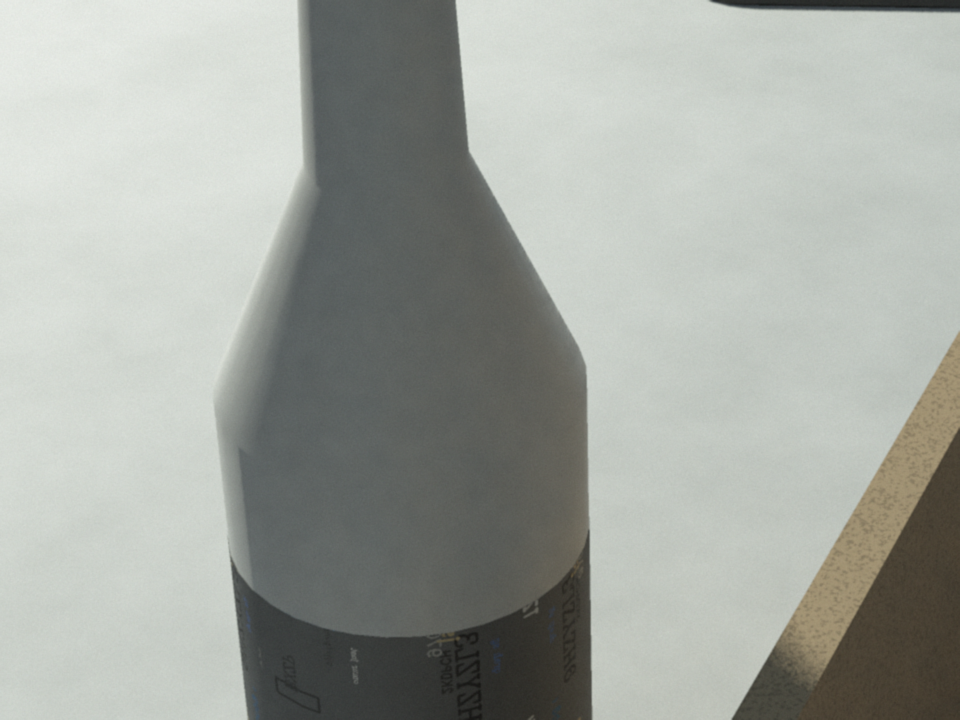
The range from the camera to the point at (504, 439) is 0.500 m.
The point at (138, 170) is at a depth of 0.988 m.
Comparing the point at (448, 686) with the point at (50, 408), the object at greater depth is the point at (50, 408).
